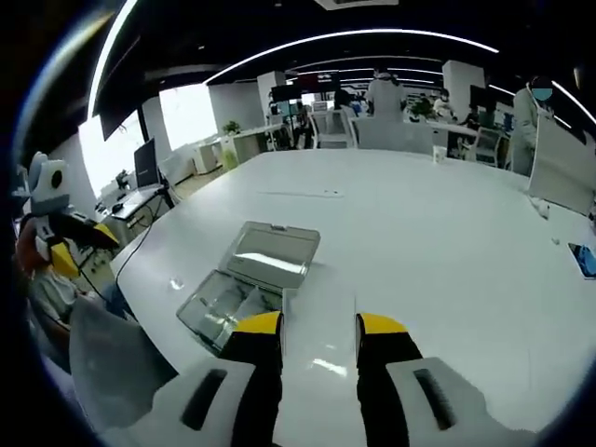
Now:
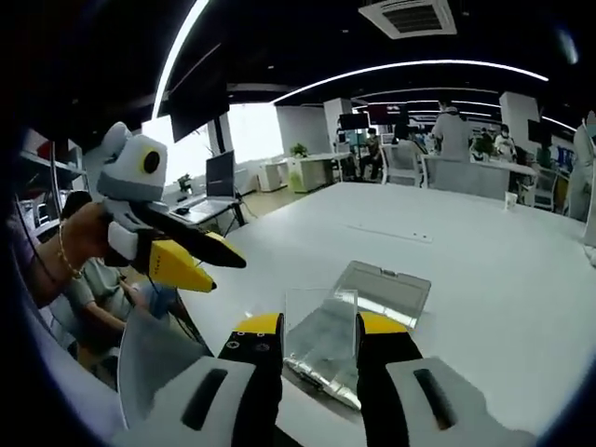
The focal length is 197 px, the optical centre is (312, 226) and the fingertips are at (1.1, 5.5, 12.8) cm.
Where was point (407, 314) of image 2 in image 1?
[298, 264]
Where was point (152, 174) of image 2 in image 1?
[58, 188]
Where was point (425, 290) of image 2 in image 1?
[313, 240]
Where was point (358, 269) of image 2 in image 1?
[252, 229]
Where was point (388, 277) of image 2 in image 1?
[279, 232]
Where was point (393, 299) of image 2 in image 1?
[282, 253]
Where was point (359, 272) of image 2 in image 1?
[253, 231]
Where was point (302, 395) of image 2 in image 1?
[208, 354]
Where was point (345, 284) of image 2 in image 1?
[242, 245]
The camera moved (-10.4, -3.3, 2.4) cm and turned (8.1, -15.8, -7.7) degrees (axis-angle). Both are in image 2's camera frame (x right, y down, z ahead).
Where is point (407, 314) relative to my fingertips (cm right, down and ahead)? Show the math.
Same point in image 1: (298, 264)
Lens distortion: too large to triangulate
Depth by eye ≈ 25.8 cm
Right of the camera ≈ 14.7 cm
Down from the camera ≈ 13.5 cm
From the fingertips = (right, down, depth) − fingertips = (14.7, 13.5, 25.8) − (1.1, 5.5, 12.8) = (13.6, 8.0, 13.0) cm
If I closed now, would that point be between the fingertips? no
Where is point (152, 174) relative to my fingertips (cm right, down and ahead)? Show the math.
Same point in image 1: (58, 188)
Lens distortion: too large to triangulate
Depth by eye ≈ 14.2 cm
Right of the camera ≈ -16.0 cm
Down from the camera ≈ -5.2 cm
From the fingertips = (right, down, depth) − fingertips = (-16.0, -5.2, 14.2) − (1.1, 5.5, 12.8) = (-17.1, -10.7, 1.4) cm
If I closed now, would that point be between the fingertips? no
